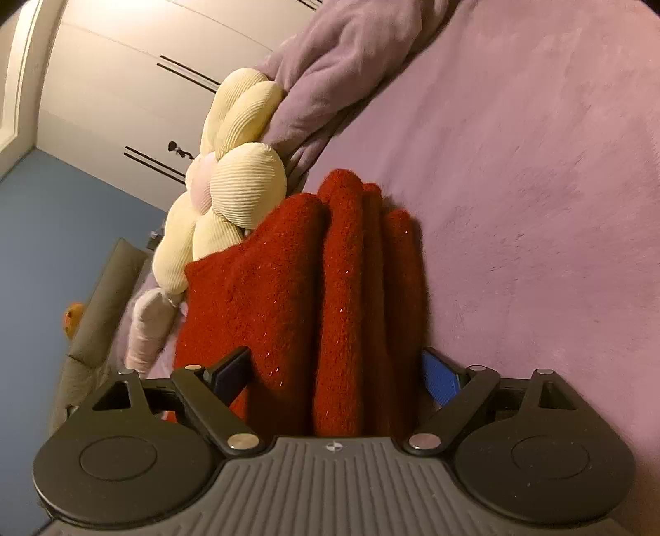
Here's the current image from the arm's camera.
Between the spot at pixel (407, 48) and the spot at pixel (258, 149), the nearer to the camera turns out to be the spot at pixel (407, 48).
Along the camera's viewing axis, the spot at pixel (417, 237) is 19.8 cm out.
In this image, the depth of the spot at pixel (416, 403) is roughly 12.9 cm.
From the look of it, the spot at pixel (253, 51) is 148.5 cm from the camera.
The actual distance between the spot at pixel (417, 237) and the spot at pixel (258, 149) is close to 34.7 cm.
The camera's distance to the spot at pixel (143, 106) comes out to 165.5 cm.
